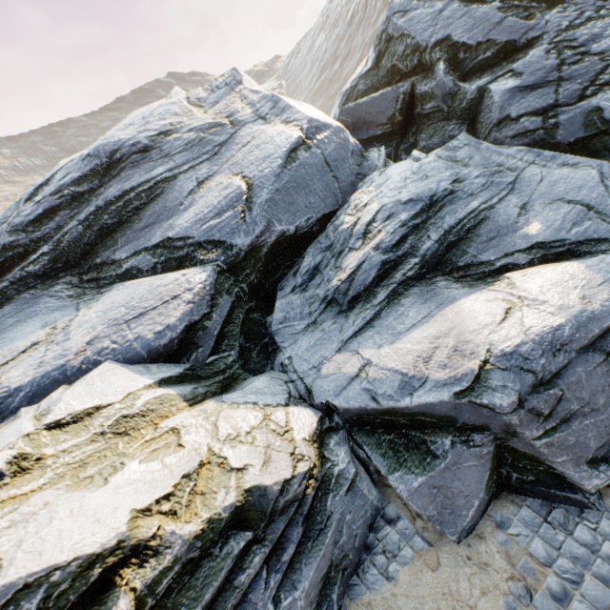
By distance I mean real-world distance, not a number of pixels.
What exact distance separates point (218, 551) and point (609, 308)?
16.8ft

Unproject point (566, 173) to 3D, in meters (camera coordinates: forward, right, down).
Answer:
(5.21, 4.47, -2.24)

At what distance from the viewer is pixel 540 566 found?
361 centimetres

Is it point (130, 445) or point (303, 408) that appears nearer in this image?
point (130, 445)

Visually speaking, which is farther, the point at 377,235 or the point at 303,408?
the point at 377,235

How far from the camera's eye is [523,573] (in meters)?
3.61

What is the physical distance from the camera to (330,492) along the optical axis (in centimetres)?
415

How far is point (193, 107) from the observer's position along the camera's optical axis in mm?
11062

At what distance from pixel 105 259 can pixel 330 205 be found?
616 centimetres

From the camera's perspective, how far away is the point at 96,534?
2.62 meters

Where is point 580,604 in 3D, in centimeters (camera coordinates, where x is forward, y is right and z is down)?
(329, 298, 324)

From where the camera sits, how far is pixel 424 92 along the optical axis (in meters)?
9.93

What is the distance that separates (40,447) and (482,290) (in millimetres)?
6030

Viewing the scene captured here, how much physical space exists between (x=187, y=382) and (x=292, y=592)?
125 inches

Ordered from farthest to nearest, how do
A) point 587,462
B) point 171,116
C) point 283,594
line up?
point 171,116
point 587,462
point 283,594

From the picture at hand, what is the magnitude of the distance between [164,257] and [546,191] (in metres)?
7.72

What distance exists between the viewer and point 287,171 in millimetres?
7125

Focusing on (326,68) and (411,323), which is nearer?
(411,323)

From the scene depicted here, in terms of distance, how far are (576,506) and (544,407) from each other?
5.40ft

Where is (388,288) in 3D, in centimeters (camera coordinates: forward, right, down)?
(546, 149, -30)

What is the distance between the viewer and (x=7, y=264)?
899cm

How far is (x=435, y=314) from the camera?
4742 mm

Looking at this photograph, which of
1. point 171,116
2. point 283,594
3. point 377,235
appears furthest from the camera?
point 171,116
